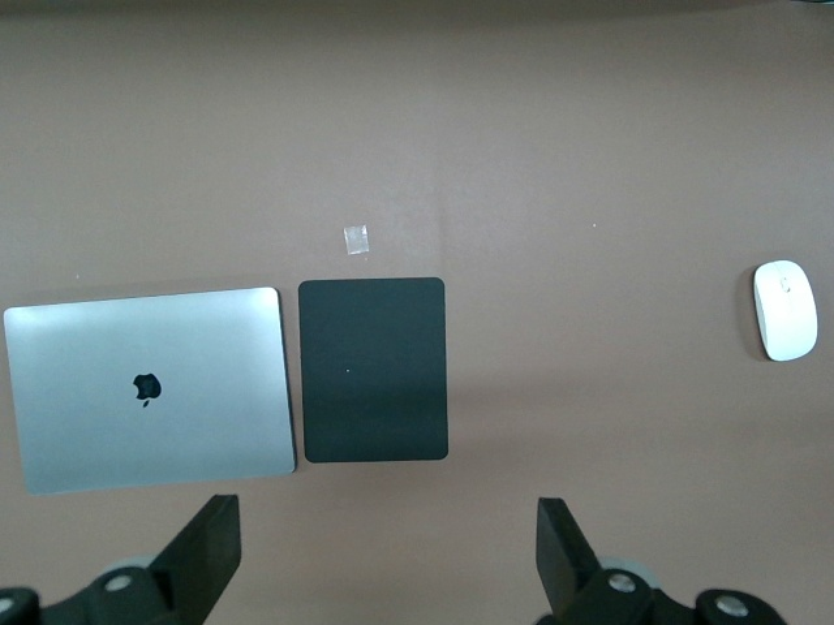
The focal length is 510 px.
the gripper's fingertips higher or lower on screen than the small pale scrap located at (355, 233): lower
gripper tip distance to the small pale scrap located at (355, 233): 43 cm
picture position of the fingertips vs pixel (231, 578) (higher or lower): higher
